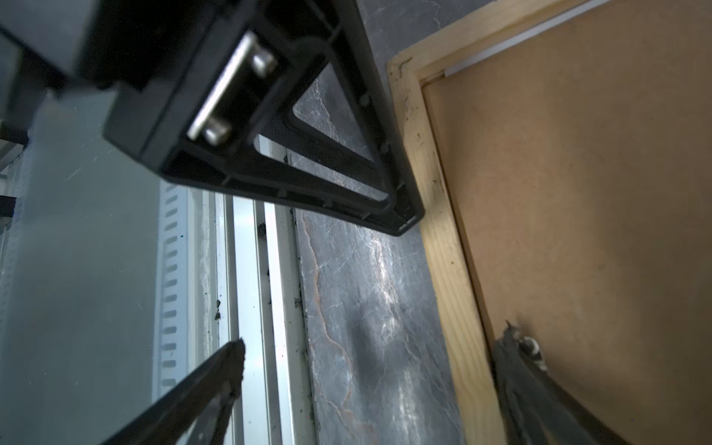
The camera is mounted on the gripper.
Between the point at x=430, y=132 and the point at x=467, y=355, the greater distance from the camera belongs to the point at x=430, y=132.
Ranking the point at x=230, y=216 and the thin white strip near x=509, y=44 by depth, the farther comes out as the point at x=230, y=216.
From the viewpoint of this photo, the point at x=527, y=347 is 9.6 centimeters away.
From the viewpoint, the point at x=307, y=332 is farther than the point at x=546, y=293 by approximately 5.5 centimeters.
The distance from the camera to the point at x=90, y=350 is 23.8 centimeters.
A string stretched from the point at x=467, y=355 to the thin white strip near x=509, y=44 would measure 12.9 centimeters.
A string stretched from the point at x=546, y=293 to the point at x=230, y=216 would measure 19.8 centimeters.
